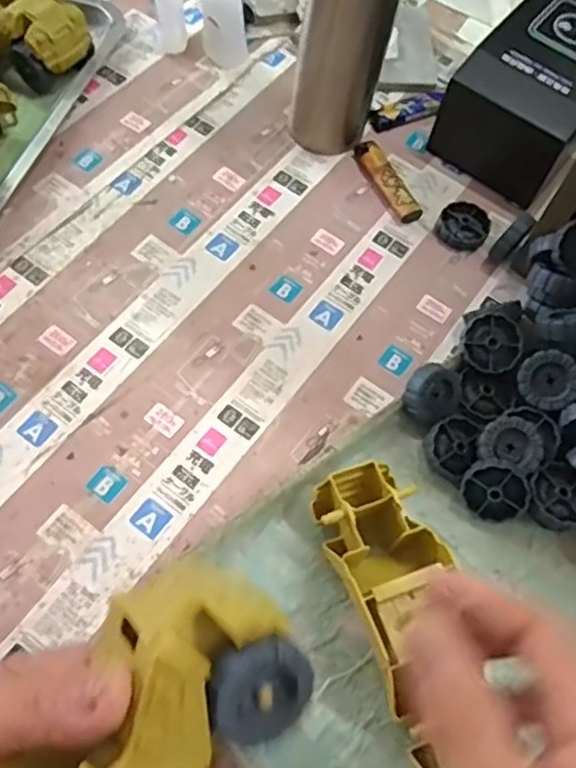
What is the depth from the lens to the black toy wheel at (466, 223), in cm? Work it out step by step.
Edges: (435, 226), (490, 226)
Real size parallel to the image plane ≈ 4.3 cm
Apparent size = 490 - 435 = 55 px
Focal length ≈ 680 px
Distance from the camera = focal length × real size / apparent size = 680 × 4.3 / 55 = 53.2 cm
